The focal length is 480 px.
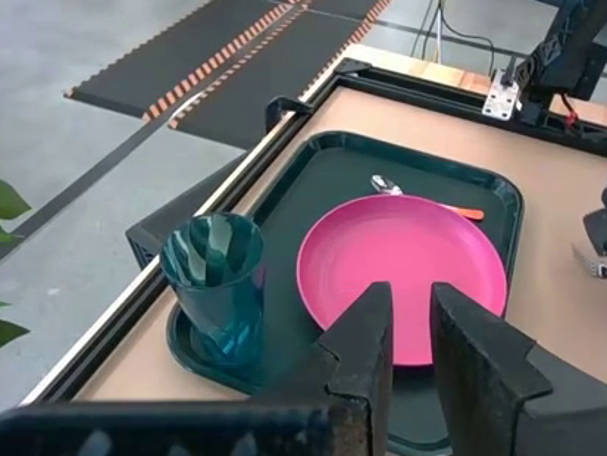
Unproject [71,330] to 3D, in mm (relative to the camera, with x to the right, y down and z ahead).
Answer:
(-739, 329, 1648)

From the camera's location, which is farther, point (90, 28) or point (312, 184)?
point (90, 28)

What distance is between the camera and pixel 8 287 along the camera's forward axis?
69.69 inches

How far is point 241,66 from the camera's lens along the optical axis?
2768 mm

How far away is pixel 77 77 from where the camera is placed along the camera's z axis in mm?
2712

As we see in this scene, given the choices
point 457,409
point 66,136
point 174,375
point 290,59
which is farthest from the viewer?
point 290,59

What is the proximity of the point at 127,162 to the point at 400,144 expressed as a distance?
1718 millimetres

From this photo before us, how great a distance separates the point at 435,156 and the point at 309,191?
0.702ft

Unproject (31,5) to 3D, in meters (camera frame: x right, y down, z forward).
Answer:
(-1.763, -1.463, 3.342)

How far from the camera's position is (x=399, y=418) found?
1.575 feet

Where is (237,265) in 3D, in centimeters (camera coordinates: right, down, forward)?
(-6.1, 3.6, 47.0)

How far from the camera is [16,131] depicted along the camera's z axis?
7.796 ft

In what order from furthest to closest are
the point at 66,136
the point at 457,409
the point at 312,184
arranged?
1. the point at 66,136
2. the point at 312,184
3. the point at 457,409

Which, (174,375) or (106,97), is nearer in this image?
(174,375)

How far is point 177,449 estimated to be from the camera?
0.124ft

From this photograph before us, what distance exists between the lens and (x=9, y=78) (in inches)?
106.11

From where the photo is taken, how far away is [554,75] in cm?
73.2

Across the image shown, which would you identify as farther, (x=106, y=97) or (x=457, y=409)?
(x=106, y=97)

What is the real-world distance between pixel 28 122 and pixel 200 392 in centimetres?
233.8

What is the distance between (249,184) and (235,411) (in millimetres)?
701

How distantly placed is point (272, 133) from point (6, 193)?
23.60 inches

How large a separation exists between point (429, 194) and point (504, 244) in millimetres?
140

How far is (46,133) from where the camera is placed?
7.766ft
